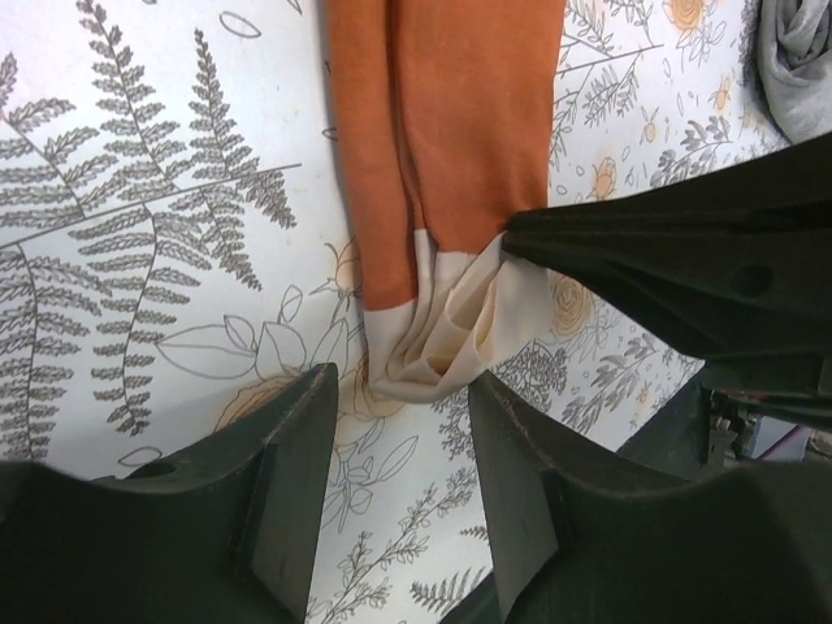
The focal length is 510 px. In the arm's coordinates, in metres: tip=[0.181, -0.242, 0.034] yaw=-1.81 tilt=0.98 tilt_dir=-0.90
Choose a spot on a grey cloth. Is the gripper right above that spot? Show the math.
Grey cloth: at (793, 35)
Going straight down, the gripper lands at: (380, 371)
Error right in the image ≈ 0.289 m
Error up in the image ≈ 0.158 m
Image right, in the arm's axes = (cos(yaw), sin(yaw)) = (cos(-1.81), sin(-1.81)) = (-0.237, -0.972)
Image up, in the arm's axes = (-sin(yaw), cos(yaw)) = (0.972, -0.237)
Move = error right × image right + error up × image up = 0.289 × (-0.237, -0.972) + 0.158 × (0.972, -0.237) = (0.085, -0.318) m
Goal = tip + move = (0.181, -0.242) + (0.085, -0.318) = (0.266, -0.560) m
Distance to move = √(0.085² + (-0.318)²) = 0.329 m
Lined up (within 0.02 m)? 0.329 ≥ 0.02, so no
